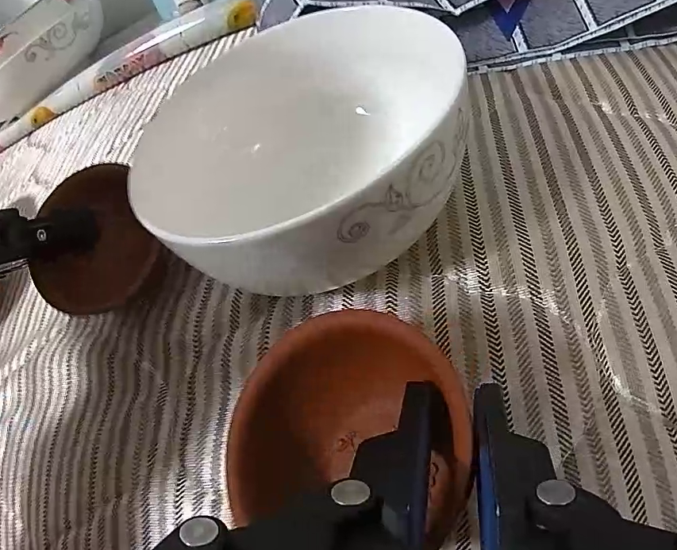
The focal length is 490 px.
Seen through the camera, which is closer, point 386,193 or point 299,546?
point 299,546

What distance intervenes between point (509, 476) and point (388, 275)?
0.336 feet

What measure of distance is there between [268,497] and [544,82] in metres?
0.210

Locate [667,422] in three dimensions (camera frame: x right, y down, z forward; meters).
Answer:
(0.092, 0.044, 0.113)

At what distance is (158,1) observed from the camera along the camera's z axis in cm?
39.3

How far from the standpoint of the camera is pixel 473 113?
20.9cm

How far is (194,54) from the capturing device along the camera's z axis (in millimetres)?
362

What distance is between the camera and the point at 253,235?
0.121m

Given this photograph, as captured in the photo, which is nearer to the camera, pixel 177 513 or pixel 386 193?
pixel 386 193

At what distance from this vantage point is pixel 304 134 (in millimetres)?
197

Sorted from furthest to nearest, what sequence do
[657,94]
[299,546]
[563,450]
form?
[657,94], [563,450], [299,546]

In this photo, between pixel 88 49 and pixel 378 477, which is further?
pixel 88 49

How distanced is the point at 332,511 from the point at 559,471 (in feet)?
0.252

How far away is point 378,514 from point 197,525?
32 mm

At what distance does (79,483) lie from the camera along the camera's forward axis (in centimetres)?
17.4

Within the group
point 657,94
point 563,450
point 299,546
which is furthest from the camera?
point 657,94

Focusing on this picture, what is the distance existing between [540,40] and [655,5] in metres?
0.064

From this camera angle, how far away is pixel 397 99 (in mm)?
173

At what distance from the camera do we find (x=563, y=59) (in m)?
0.211

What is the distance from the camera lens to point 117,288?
20.2 cm

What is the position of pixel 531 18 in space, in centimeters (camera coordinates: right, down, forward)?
(9.5, -13.7, 21.8)

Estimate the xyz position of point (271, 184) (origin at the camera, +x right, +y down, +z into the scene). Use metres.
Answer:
(-0.028, -0.035, 0.191)

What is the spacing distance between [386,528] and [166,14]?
1.522 ft
